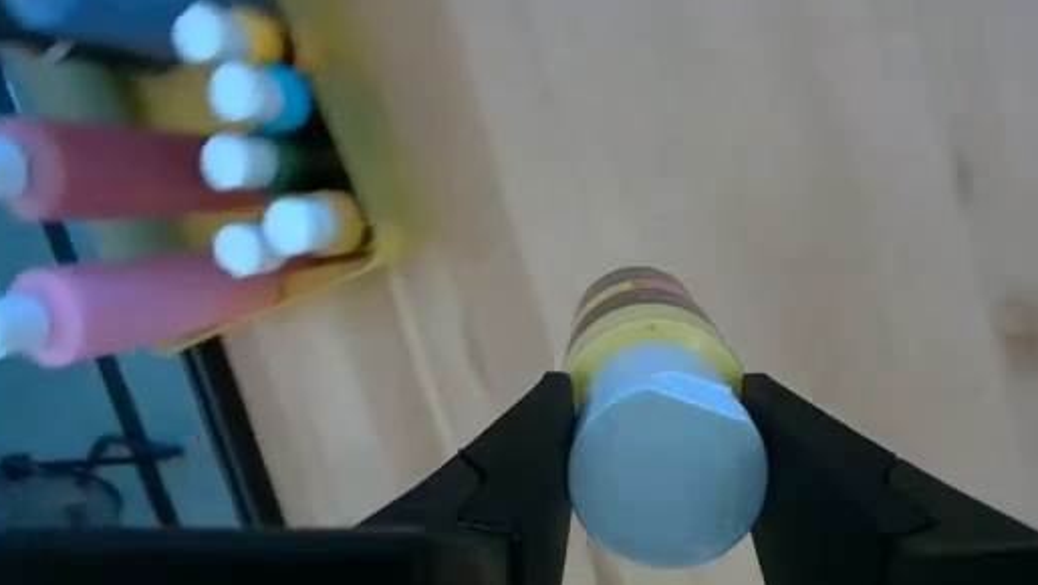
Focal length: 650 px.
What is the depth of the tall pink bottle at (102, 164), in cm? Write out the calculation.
Actual size ≈ 4.7 cm
Edges: (102, 126), (102, 218)
Size in the image = 218 - 126 = 92 px
Distance = focal length · actual size / size in the image = 650 · 4.7 / 92 = 33.2 cm
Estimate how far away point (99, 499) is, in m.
1.589
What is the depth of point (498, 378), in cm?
41.0
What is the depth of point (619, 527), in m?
0.086
